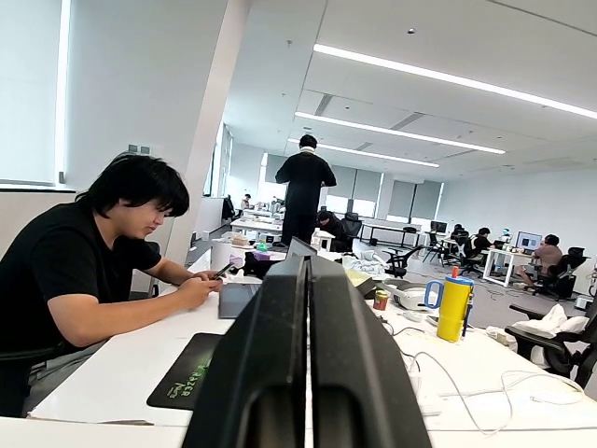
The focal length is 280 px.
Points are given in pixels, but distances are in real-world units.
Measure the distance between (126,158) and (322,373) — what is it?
0.97 m

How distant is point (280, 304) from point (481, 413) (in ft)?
2.35

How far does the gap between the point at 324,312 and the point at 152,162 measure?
931mm

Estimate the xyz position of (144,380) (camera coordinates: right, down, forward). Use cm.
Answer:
(-30.7, 25.8, 54.3)

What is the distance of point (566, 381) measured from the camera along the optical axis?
750mm

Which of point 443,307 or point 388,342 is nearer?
point 388,342

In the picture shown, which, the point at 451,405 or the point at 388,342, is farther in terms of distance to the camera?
the point at 451,405

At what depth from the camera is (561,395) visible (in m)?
0.68

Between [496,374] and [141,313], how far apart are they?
3.092 feet

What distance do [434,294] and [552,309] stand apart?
3.027 feet

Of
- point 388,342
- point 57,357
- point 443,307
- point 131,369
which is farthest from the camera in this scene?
point 443,307

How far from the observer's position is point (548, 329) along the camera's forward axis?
4.435ft

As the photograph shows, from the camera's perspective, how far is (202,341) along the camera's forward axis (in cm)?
70.8

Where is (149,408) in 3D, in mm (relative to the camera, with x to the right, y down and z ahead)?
(-261, 275, 479)

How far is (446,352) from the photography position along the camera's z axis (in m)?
0.84

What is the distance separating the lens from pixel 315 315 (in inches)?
2.59

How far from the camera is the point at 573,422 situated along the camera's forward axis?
22.87 inches

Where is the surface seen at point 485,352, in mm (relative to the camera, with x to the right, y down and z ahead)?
(558, 330, 875)

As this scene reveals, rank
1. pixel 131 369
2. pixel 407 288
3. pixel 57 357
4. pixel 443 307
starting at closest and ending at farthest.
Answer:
pixel 131 369
pixel 57 357
pixel 443 307
pixel 407 288

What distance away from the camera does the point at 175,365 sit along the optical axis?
599 mm

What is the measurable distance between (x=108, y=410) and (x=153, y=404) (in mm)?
65

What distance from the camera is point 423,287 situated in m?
1.19

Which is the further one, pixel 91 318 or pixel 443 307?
pixel 443 307
